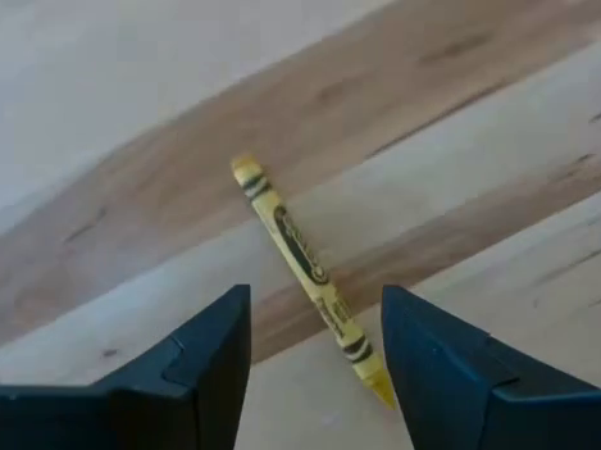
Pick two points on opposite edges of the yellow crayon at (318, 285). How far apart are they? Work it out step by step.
Real size: about 9.5 cm
Endpoints: (238, 157), (393, 405)
Apparent size = sqrt((393 - 238)^2 + (405 - 157)^2) = 292 px
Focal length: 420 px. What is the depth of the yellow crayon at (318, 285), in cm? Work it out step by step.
Distance = focal length * real size / apparent size = 420 * 9.5 / 292 = 13.7 cm
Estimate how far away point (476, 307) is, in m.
0.13
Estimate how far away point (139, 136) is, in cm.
14.2
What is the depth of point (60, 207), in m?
0.14
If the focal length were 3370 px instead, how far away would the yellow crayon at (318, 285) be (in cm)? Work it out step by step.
Distance = focal length * real size / apparent size = 3370 * 9.5 / 292 = 109.6 cm
